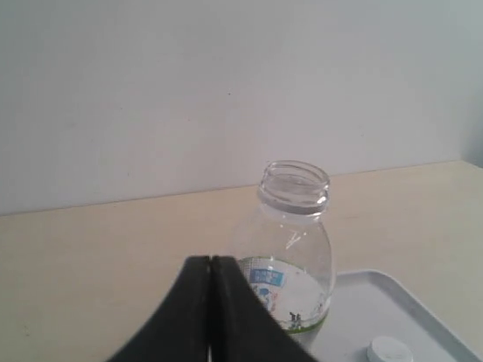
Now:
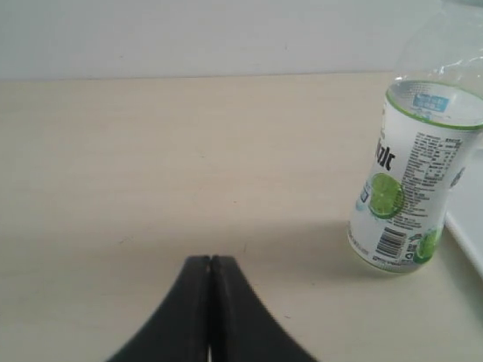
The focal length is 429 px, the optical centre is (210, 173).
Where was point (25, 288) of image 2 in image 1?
out of view
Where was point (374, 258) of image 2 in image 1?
out of view
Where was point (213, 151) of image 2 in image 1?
[40, 323]
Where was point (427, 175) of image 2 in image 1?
out of view
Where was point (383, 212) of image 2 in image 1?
out of view
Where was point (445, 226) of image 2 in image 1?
out of view
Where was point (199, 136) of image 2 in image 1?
[22, 302]
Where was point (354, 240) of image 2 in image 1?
out of view
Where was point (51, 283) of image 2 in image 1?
out of view
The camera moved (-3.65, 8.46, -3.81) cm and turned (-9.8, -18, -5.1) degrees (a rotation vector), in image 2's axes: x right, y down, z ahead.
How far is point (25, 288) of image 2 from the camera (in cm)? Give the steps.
Same point in image 1: out of view, so can't triangulate
Depth by eye ~ 34.1 cm
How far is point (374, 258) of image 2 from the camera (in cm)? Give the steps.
Same point in image 1: out of view, so can't triangulate
Depth by eye ~ 36.6 cm
